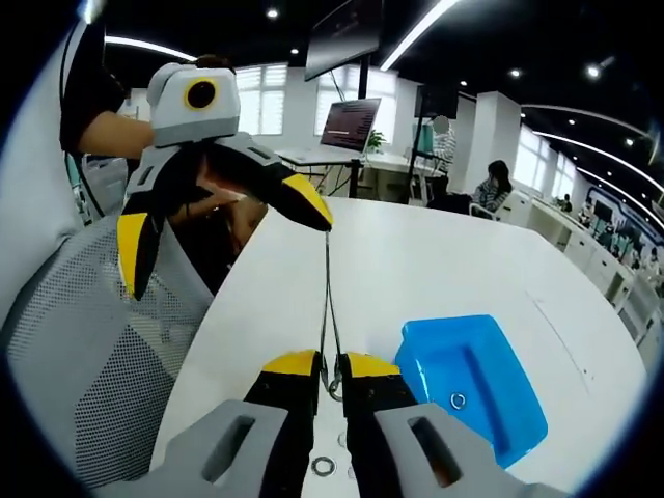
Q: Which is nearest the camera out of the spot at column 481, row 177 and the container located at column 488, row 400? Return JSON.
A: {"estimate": "container located at column 488, row 400"}
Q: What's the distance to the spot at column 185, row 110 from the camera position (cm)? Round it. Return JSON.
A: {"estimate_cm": 11}
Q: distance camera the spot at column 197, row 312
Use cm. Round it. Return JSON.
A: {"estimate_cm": 25}
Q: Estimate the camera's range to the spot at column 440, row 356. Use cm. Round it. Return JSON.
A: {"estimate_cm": 21}
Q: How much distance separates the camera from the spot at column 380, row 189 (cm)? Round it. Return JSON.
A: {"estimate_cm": 285}
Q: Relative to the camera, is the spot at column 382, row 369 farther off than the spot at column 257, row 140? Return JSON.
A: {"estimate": false}
